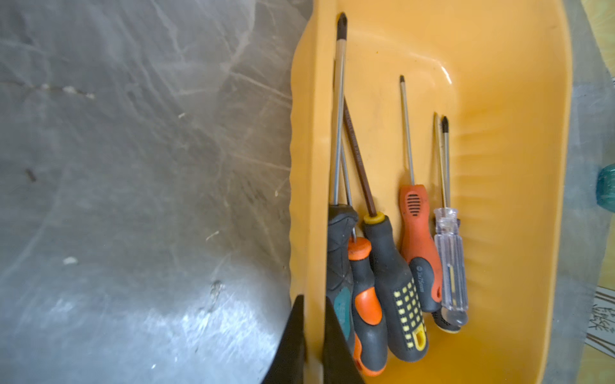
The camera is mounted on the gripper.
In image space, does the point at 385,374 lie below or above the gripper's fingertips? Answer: Below
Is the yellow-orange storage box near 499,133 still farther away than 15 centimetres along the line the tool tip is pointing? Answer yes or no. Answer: No
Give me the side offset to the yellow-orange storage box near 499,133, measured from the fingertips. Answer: Right by 5.3 inches
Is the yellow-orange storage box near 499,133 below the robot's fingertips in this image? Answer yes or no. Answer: No
